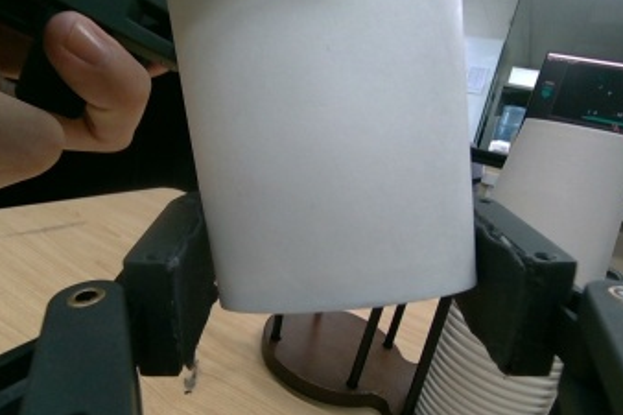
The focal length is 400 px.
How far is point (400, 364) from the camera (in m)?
0.29
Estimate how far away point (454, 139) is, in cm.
7.5
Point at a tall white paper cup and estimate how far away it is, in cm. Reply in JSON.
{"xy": [321, 56], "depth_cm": 6.6}
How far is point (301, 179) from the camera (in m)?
0.07
